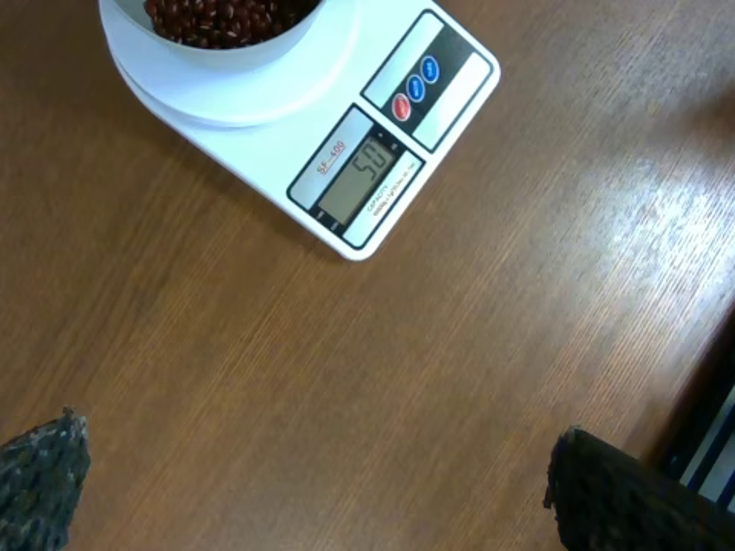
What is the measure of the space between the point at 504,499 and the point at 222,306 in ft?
0.692

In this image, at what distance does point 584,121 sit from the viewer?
13.09 inches

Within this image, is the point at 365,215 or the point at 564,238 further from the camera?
the point at 564,238

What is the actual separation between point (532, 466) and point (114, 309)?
0.900 ft

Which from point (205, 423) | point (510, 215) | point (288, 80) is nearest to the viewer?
point (288, 80)

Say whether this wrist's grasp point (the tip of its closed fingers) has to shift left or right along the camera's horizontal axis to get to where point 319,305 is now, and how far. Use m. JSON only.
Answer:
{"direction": "left", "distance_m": 0.021}

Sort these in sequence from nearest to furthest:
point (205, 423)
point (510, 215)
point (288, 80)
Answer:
point (288, 80) → point (205, 423) → point (510, 215)

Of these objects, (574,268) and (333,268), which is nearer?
(333,268)

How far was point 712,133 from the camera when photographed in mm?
345

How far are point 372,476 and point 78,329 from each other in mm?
198

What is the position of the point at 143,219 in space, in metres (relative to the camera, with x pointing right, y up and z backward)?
(-0.136, 0.034, -0.292)

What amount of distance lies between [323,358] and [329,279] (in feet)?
0.160

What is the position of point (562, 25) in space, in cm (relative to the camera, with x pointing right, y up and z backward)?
(12.7, 16.4, -33.4)

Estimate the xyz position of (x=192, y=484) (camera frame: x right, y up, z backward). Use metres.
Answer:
(-0.105, -0.125, -0.288)

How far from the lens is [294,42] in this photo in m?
0.249

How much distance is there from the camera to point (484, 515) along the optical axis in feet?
1.024

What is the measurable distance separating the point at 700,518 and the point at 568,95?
316 mm

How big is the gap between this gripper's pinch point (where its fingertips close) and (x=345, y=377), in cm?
21.1

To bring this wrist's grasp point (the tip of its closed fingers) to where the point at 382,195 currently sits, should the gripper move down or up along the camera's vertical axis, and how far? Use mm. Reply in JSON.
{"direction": "up", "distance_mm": 81}

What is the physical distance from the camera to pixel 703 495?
319 millimetres

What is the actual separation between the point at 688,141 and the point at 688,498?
33.9 cm

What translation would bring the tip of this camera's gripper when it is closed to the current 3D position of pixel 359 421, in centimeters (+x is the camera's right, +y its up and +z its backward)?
(0.3, -5.5, -20.9)

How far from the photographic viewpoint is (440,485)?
0.309 meters

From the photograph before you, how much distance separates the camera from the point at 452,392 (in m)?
0.313

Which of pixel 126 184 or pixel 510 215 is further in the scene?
pixel 510 215

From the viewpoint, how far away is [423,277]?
0.313 meters

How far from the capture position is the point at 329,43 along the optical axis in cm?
27.4
